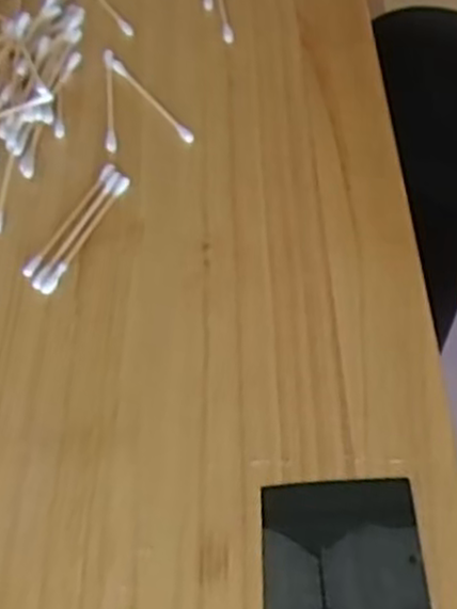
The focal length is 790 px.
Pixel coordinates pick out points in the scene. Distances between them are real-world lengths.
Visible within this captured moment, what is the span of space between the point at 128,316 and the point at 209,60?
6.61 inches

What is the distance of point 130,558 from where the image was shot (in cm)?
31.1

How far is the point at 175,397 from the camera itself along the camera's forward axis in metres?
0.342

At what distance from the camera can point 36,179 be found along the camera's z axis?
0.406 metres

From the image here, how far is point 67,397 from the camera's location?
34.6 centimetres

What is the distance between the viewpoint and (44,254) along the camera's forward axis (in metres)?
0.380

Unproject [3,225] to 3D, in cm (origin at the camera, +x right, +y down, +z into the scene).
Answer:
(-10.9, -3.9, 39.1)

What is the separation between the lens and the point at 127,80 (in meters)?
0.436

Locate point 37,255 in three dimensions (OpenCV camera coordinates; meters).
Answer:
(-0.090, -0.023, 0.381)

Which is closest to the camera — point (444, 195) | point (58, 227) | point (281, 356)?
point (281, 356)

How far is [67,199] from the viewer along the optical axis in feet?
1.305

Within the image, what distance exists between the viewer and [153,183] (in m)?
0.397

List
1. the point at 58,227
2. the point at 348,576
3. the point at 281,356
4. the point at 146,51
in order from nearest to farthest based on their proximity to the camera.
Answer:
the point at 348,576 → the point at 281,356 → the point at 58,227 → the point at 146,51

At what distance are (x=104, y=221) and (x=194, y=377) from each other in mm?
96

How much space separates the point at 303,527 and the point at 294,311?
9.7 centimetres

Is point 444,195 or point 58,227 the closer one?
point 58,227

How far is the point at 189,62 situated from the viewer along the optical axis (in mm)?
443

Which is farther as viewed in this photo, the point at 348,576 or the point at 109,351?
the point at 109,351

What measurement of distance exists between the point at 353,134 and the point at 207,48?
10.5 cm

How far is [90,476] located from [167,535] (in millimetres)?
41

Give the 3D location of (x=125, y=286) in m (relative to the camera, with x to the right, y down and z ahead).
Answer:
(-0.048, -0.009, 0.370)

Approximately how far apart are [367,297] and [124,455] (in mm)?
128
